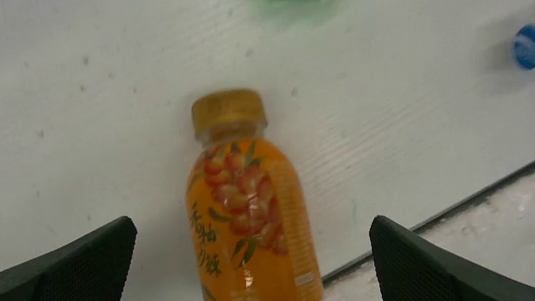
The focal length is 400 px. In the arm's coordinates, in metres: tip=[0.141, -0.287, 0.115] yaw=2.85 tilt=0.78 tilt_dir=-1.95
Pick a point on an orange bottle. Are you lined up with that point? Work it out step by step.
Orange bottle: pixel (247, 240)
Where the gripper would land if lowered straight down: (243, 227)
Offset right in the image ≈ 0.003 m
Offset up in the image ≈ -0.006 m
Image right, in the arm's axes = (cos(yaw), sin(yaw)) = (cos(2.85), sin(2.85)) = (-0.958, 0.287)
Image up, in the arm's axes = (-sin(yaw), cos(yaw)) = (-0.287, -0.958)
Move = offset right × image right + offset up × image up = 0.003 × (-0.958, 0.287) + (-0.006) × (-0.287, -0.958) = (-0.001, 0.007) m
New position = tip + move = (0.141, -0.287) + (-0.001, 0.007) = (0.140, -0.280) m
Distance to move = √((-0.001)² + 0.007²) = 0.007 m
Lined up (within 0.02 m)? 0.007 < 0.02, so yes
